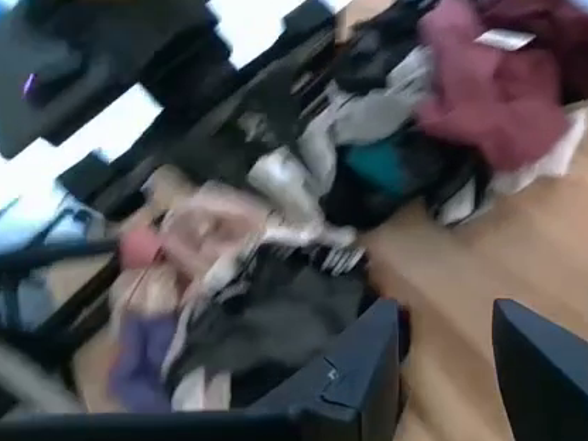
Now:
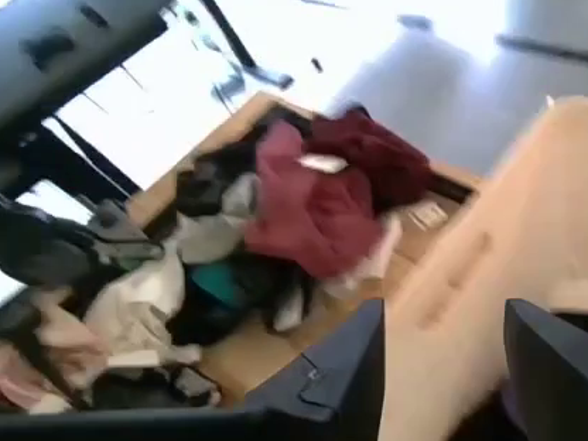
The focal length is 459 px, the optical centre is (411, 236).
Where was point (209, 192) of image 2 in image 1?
[371, 65]
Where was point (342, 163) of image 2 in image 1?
[529, 38]
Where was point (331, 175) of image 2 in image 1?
[514, 54]
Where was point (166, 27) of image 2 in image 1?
out of view
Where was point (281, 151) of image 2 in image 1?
[458, 21]
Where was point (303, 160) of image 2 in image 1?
[482, 33]
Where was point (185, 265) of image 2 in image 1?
[338, 145]
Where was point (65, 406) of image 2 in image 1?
[236, 271]
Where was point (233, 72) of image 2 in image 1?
out of view
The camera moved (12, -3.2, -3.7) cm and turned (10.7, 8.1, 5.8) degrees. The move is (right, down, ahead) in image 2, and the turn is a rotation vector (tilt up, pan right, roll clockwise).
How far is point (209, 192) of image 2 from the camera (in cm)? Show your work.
In image 1: (371, 65)
Lens distortion: small
Corrected for the turn = (371, 65) rotated by (-10.7, -8.1, -5.8) degrees = (295, 162)
Parallax in x = 295 − 209 = 86 px
Pixels from centre = 295 − 411 = -116 px
Depth = (focal length × move right − pixels from centre × move ahead) / parallax = (459 × 12 − (-116) × (-3.7)) / 86 = (5508 − 429.2) / 86 = 5078.8 / 86 = 59.1 cm
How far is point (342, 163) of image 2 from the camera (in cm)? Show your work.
In image 1: (529, 38)
Lens distortion: small
Corrected for the turn = (529, 38) rotated by (-10.7, -8.1, -5.8) degrees = (442, 130)
Parallax in x = 442 − 342 = 100 px
Pixels from centre = 442 − 411 = 31 px
Depth = (focal length × move right − pixels from centre × move ahead) / parallax = (459 × 12 − 31 × (-3.7)) / 100 = (5508 − (-114.7)) / 100 = 5622.7 / 100 = 56.2 cm
